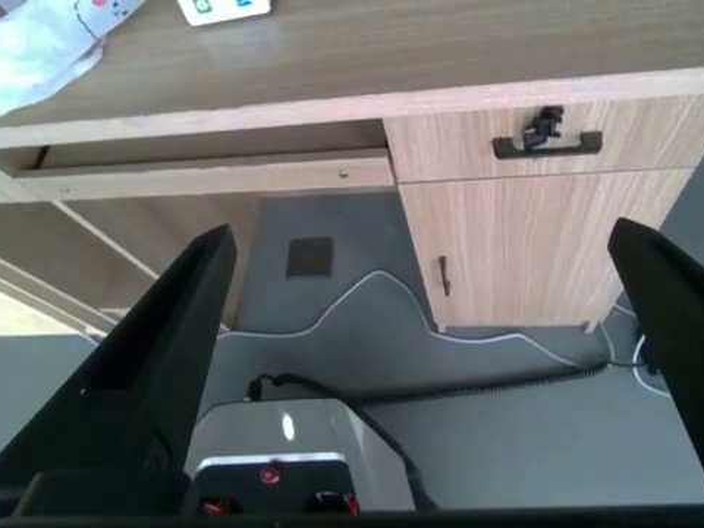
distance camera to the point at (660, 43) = 15.0 inches.
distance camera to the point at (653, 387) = 36.8 inches.
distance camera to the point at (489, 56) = 16.4 inches.
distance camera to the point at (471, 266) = 28.2 inches.
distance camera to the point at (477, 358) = 40.3 inches.
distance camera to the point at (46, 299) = 42.4 inches.
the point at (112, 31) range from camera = 23.1 inches.
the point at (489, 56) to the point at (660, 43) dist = 5.6 inches.
